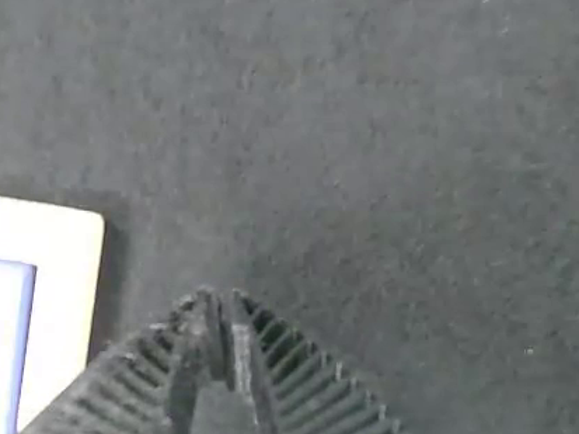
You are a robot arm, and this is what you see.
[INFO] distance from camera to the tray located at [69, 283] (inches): 4.9
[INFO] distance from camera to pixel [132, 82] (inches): 5.0
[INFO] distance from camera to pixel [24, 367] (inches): 5.0
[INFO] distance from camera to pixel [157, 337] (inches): 4.3
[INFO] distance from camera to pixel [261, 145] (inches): 5.1
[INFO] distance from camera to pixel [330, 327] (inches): 5.3
